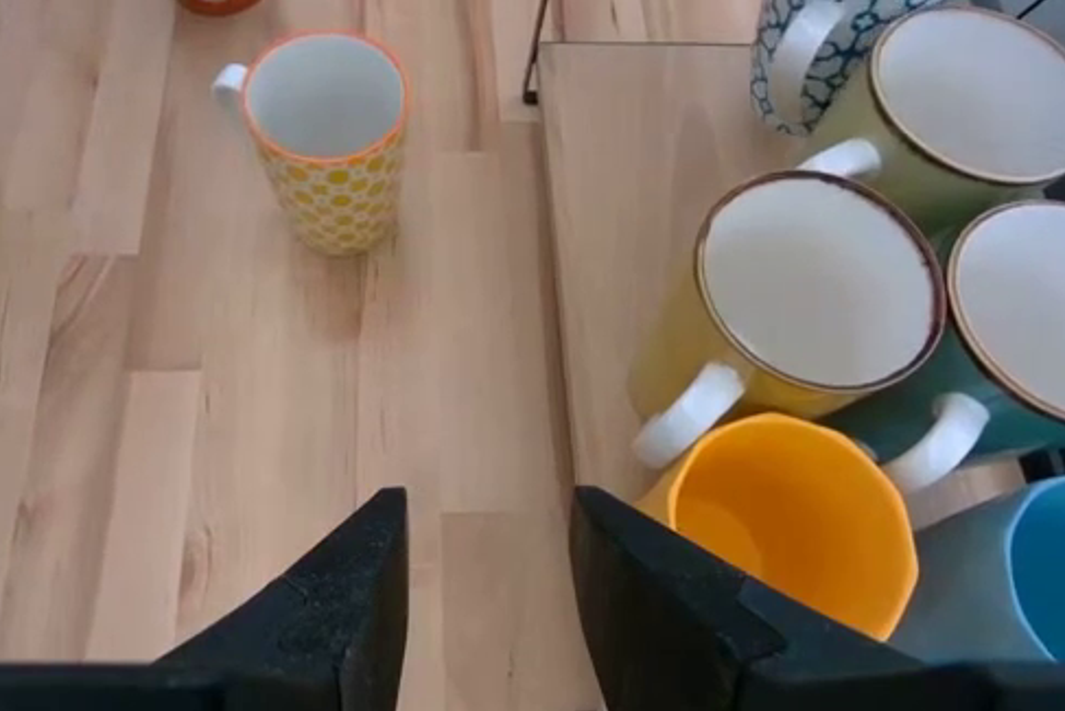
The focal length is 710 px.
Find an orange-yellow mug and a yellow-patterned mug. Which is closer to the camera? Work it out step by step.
Orange-yellow mug: at (773, 495), depth ≈ 30.8 cm
Yellow-patterned mug: at (320, 95), depth ≈ 39.3 cm
Comparison: 30.8 < 39.3
Closer: orange-yellow mug
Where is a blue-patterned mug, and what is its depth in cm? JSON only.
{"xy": [821, 27], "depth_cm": 32.9}
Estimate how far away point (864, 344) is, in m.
0.259
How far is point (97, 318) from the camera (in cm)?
42.6
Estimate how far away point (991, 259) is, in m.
0.271
